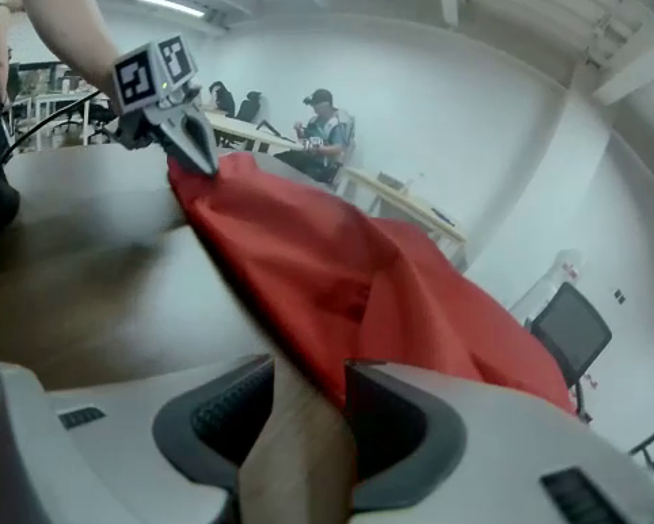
- If you stretched a string from point (278, 110) straight to point (193, 110), how long would it be in cm? Roughly is fine.
- about 325 cm
- Which one is closer up, point (193, 110) or point (278, 110)?
- point (193, 110)
- I need to know if point (257, 69) is closer than 200 cm to the camera.
- no
- Tell which is farther away: point (288, 405) or point (432, 101).
- point (432, 101)
- If I'm looking through this camera, how far away is point (289, 341) in cm? Roughly is fine.
- about 19 cm
- What's the camera depth reading for point (152, 216) in cm? Roughly is fine.
- about 23 cm
